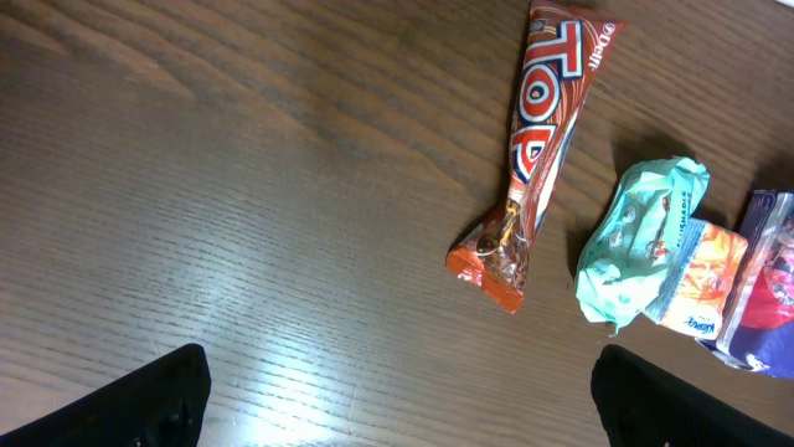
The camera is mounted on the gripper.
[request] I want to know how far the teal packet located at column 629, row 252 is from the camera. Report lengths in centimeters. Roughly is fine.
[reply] 24
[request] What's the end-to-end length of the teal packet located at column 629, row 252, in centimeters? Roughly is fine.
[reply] 11
